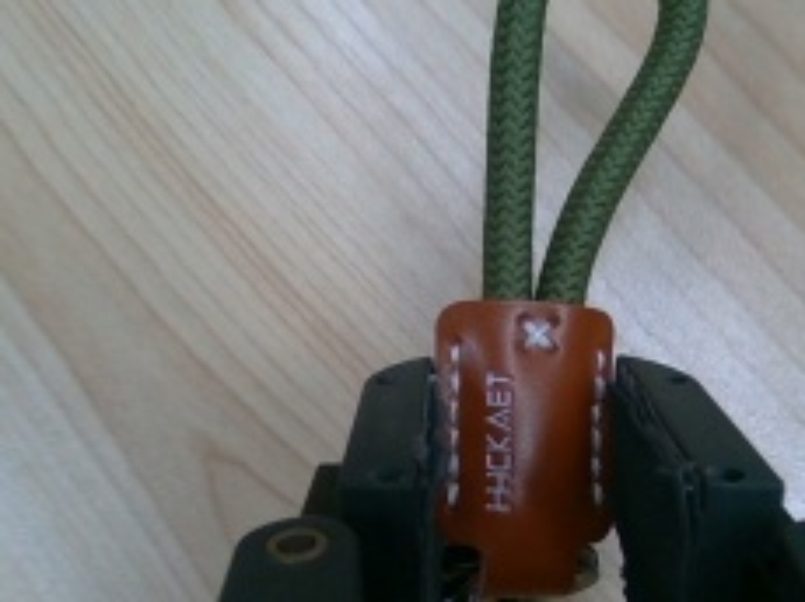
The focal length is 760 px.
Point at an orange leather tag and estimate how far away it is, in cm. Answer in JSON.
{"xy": [519, 351], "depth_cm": 9.6}
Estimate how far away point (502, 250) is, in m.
0.105
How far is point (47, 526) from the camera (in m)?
0.138
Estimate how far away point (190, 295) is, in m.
0.143
